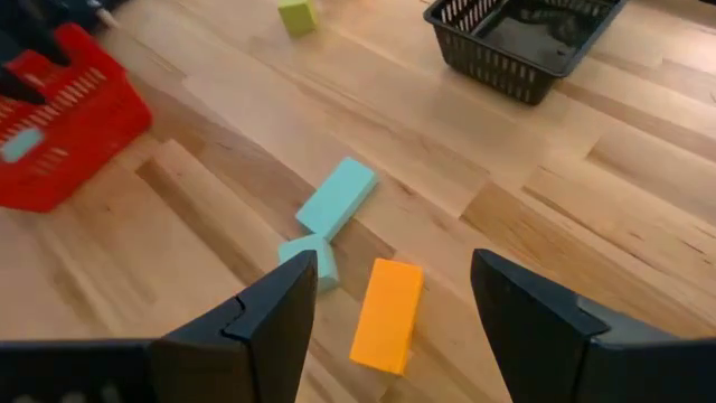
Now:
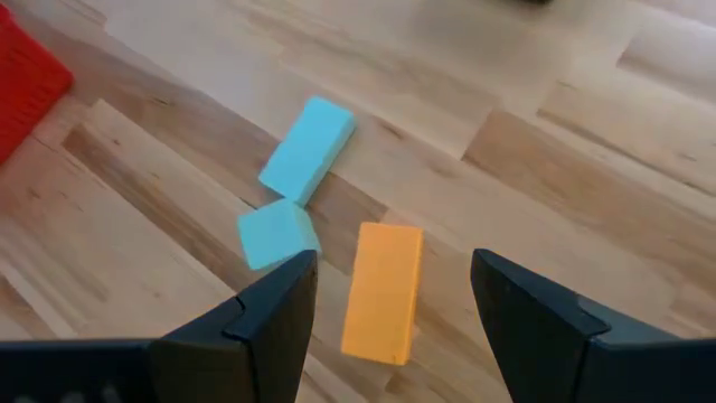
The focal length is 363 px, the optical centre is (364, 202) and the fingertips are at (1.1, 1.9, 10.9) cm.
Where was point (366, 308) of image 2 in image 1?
[373, 325]
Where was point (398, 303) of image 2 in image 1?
[399, 324]
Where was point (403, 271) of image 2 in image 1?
[404, 299]
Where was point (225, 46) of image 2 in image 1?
[280, 109]
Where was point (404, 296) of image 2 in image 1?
[404, 317]
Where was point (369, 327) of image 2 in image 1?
[374, 341]
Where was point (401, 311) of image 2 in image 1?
[400, 329]
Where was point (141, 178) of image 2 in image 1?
[197, 206]
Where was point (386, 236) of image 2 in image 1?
[393, 271]
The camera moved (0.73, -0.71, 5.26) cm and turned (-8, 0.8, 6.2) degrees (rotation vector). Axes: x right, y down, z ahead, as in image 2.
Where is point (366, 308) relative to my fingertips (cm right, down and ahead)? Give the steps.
Match in image 1: (373, 325)
Lens distortion: small
Without the rotation = (373, 325) rotated by (8, -0.8, -6.2) degrees = (378, 269)
Parallax in y = 269 - 308 = -39 px
Pixels from centre = 269 - 202 = 67 px
Depth = (focal length × move down - pixels from centre × move ahead) / parallax = (363 × (-0.71) - 67 × 5.26) / (-39) = (-257.73 - 352.42) / (-39) = -610.15 / (-39) = 15.6 cm
Right of the camera = (x - centre x) × depth / focal length = (366 - 364) × 15.6 / 363 = 0.1 cm
Down from the camera = (y - centre y) × depth / focal length = (308 - 202) × 15.6 / 363 = 4.6 cm
From the fingertips = (right, down, depth) - fingertips = (0.1, 4.6, 15.6) - (1.1, 1.9, 10.9) = (-1.0, 2.7, 4.7) cm
Would closing now pinch that exact spot? no
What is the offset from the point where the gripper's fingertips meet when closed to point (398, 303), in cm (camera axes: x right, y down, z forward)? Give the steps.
Match in image 1: (399, 324)
Lens distortion: small
Without the rotation = (399, 324) rotated by (8, -0.8, -6.2) degrees = (403, 266)
Parallax in y = 266 - 303 = -37 px
Pixels from centre = 266 - 202 = 64 px
Depth = (focal length × move down - pixels from centre × move ahead) / parallax = (363 × (-0.71) - 64 × 5.26) / (-37) = (-257.73 - 336.64) / (-37) = -594.37 / (-37) = 16.1 cm
Right of the camera = (x - centre x) × depth / focal length = (398 - 364) × 16.1 / 363 = 1.5 cm
Down from the camera = (y - centre y) × depth / focal length = (303 - 202) × 16.1 / 363 = 4.5 cm
From the fingertips = (right, down, depth) - fingertips = (1.5, 4.5, 16.1) - (1.1, 1.9, 10.9) = (0.4, 2.6, 5.2) cm
Would closing now pinch that exact spot? no
